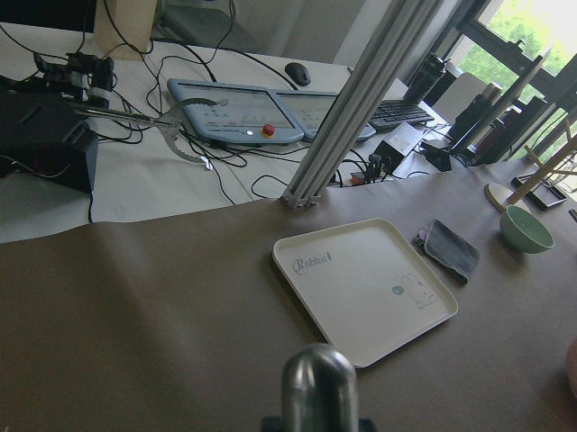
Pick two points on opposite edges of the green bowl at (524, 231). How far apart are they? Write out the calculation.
Actual span ≈ 11.7 cm
Opposite edges: (503, 211), (543, 251)
Apparent span = sqrt((543 - 503)^2 + (251 - 211)^2) = 57 px
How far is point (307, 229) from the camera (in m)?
0.675
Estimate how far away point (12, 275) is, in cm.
43.2
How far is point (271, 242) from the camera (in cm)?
62.1
